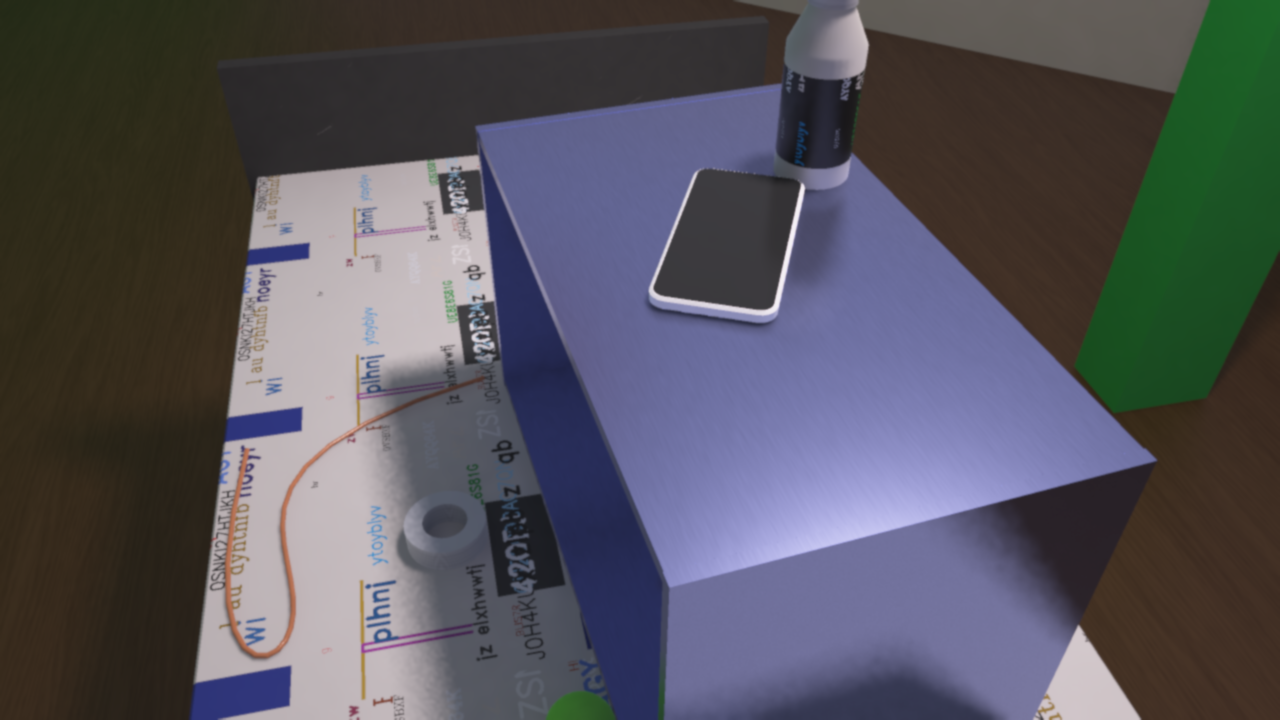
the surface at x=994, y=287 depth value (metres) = 2.22
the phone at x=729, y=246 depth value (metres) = 0.58
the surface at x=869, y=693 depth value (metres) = 0.52
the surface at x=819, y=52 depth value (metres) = 0.59
